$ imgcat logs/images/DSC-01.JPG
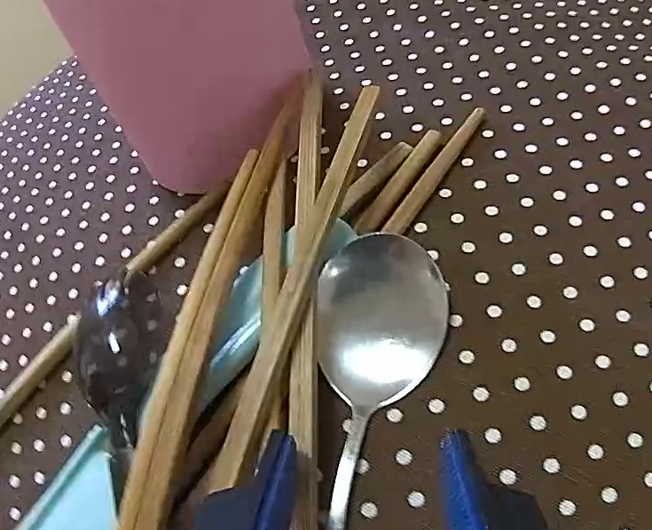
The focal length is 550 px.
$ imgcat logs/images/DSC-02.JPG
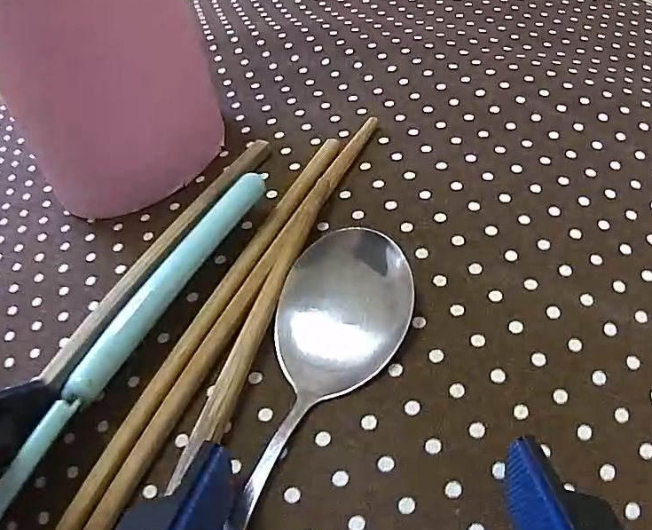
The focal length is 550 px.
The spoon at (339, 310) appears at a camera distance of 5.9 inches.
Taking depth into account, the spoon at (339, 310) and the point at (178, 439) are 2.2 inches apart.
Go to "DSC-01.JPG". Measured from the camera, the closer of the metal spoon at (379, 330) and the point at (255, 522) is the point at (255, 522).
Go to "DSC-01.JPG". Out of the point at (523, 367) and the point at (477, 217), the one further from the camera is the point at (477, 217).
